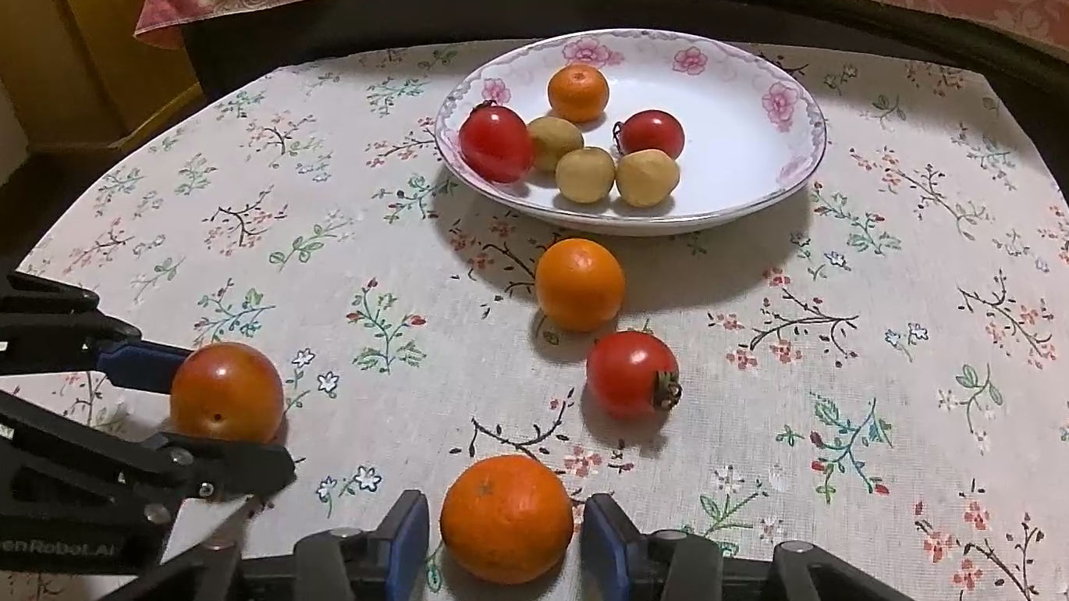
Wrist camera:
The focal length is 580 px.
### Taking depth into account, what's the distance between the small red tomato at 630,372 and the large orange-red tomato at 227,392 in cm? A rough figure will do. Don't use digits.
Thirteen centimetres

### Next: the white floral plate or the small red tomato at 630,372, which is closer to the camera?
The small red tomato

### Would you mind estimating how wide the small red tomato at 630,372 is in cm? A rough figure will do. Don't use digits.
Three centimetres

